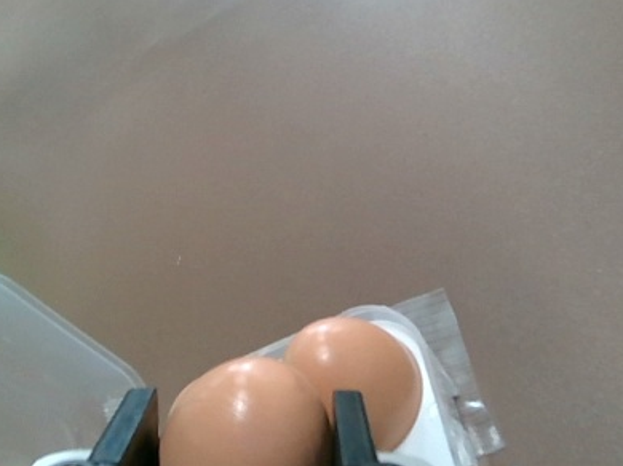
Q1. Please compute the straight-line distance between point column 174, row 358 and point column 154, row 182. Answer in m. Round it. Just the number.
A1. 0.14

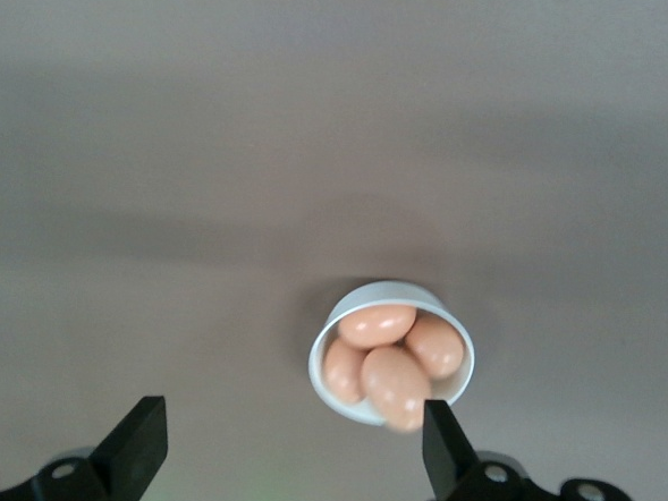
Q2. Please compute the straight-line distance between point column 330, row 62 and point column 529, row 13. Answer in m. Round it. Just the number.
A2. 0.12

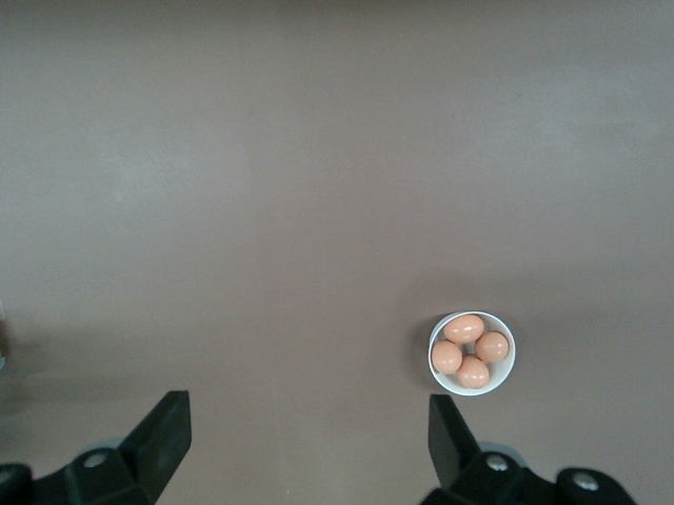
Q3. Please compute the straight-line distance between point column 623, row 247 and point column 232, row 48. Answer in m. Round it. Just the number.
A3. 0.61

